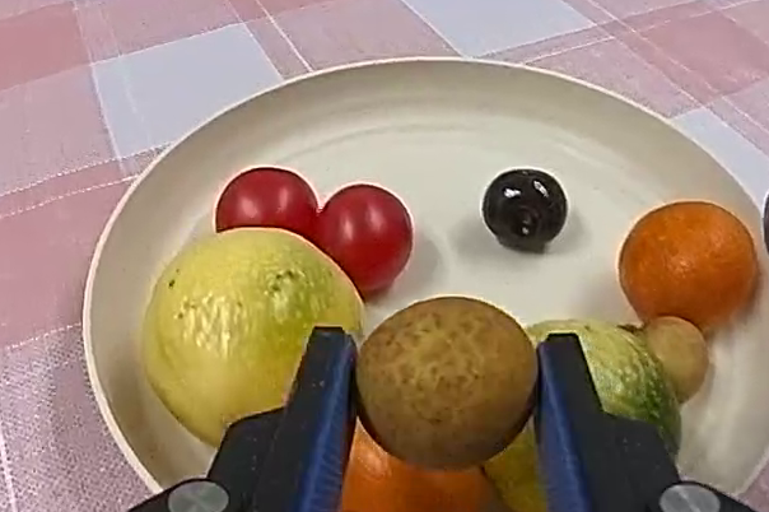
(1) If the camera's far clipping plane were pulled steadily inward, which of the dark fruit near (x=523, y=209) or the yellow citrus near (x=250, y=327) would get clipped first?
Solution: The dark fruit.
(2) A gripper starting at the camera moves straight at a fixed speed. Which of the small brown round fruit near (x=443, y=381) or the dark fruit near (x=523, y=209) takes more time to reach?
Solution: The dark fruit.
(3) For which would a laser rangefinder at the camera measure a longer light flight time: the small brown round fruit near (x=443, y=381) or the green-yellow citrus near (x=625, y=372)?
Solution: The green-yellow citrus.
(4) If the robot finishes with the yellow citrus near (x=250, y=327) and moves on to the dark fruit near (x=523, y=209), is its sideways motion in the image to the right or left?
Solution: Right.
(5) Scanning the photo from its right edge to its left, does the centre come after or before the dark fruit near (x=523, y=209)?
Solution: After.
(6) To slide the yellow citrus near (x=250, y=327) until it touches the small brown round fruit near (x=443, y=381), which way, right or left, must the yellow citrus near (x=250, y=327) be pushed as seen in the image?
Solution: Right.
